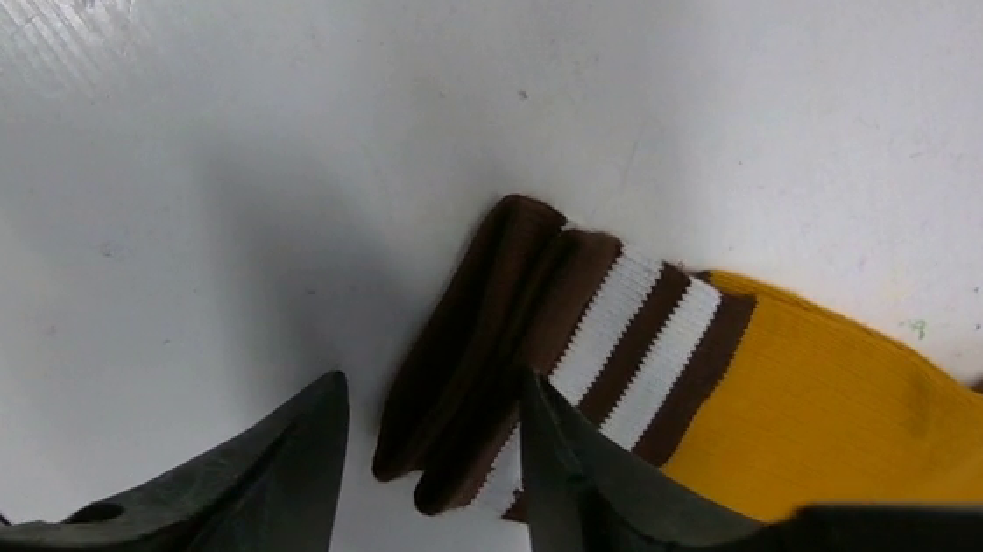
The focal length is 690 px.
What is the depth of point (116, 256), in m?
0.13
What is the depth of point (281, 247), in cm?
13.6
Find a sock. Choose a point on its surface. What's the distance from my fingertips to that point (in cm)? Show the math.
Where the fingertips would meet: pixel (431, 390), depth ≈ 14.9 cm
Sock: pixel (454, 347), depth ≈ 15.1 cm
Ahead = object depth − fingertip depth = 15.1 − 14.9 = 0.2 cm
Right of the fingertips ≈ 0.5 cm
Down from the fingertips ≈ -0.9 cm
Distance = √(ahead² + right² + down²) = √(0.2² + 0.5² + (-0.9)²) = 1.0 cm
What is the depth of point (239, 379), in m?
0.15
